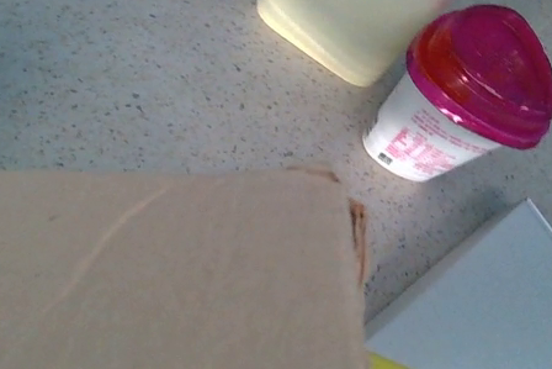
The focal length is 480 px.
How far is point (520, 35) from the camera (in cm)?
29.0
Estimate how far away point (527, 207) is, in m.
0.351
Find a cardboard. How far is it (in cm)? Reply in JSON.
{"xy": [125, 323], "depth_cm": 5.8}
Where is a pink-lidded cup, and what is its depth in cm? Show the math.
Location: (474, 94)
Edges: (378, 115), (548, 62)
Apparent span = √((548 - 378)² + (115 - 62)²) = 178 px
Real span ≈ 10.7 cm
Depth = focal length × real span / apparent span = 480 × 10.7 / 178 = 28.9 cm
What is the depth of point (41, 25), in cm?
31.1
